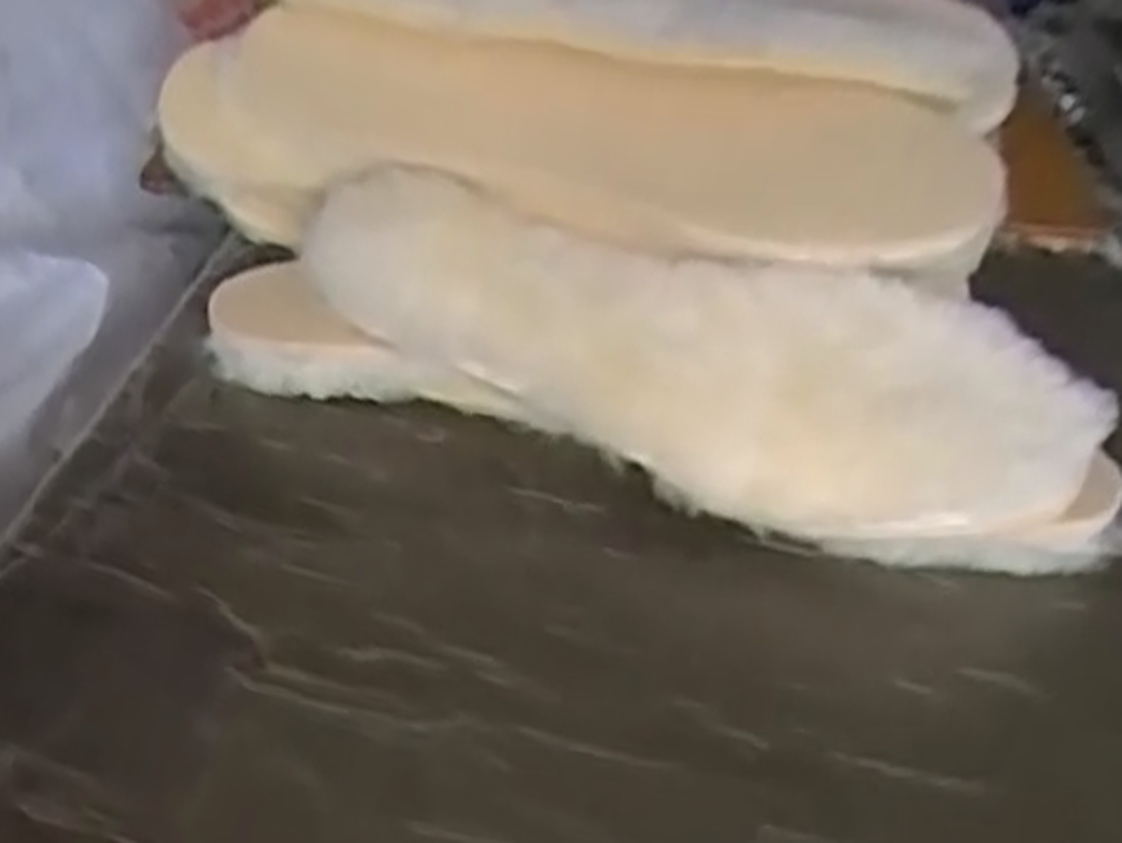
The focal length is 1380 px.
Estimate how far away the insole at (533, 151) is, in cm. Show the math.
Endpoints: (160, 108), (997, 220)
Real size ≈ 31.6 cm
Apparent size = √((997 - 160)² + (220 - 108)²) = 844 px
Depth = focal length · real size / apparent size = 1380 · 31.6 / 844 = 51.7 cm
